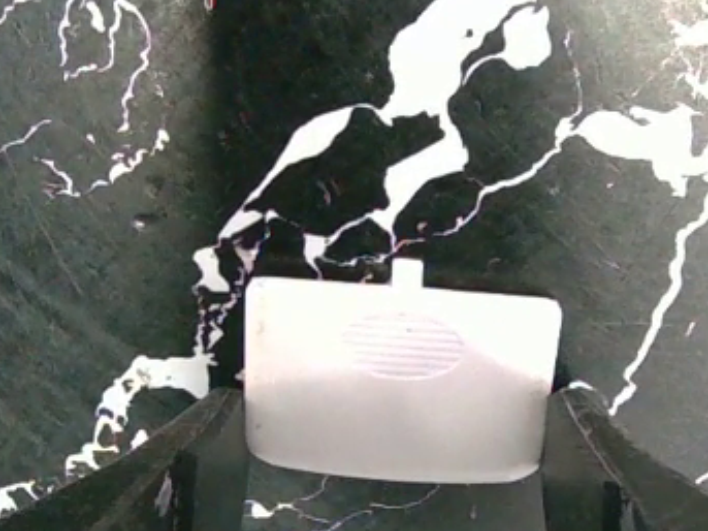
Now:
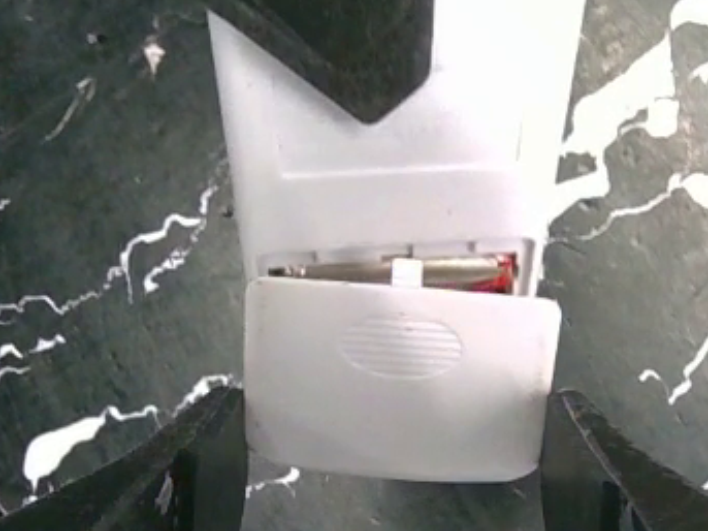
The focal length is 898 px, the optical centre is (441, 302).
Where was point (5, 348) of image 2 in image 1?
out of view
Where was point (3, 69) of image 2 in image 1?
out of view
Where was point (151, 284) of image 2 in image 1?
out of view
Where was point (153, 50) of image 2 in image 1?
out of view
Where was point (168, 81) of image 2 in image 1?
out of view
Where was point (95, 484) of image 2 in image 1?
on the gripper
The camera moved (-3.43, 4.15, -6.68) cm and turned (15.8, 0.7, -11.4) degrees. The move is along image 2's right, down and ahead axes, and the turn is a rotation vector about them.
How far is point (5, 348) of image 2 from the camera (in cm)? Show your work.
Match in image 1: out of view, so can't triangulate
Depth: about 21.5 cm
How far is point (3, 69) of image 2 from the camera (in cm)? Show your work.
Match in image 1: out of view, so can't triangulate
Depth: about 20.1 cm
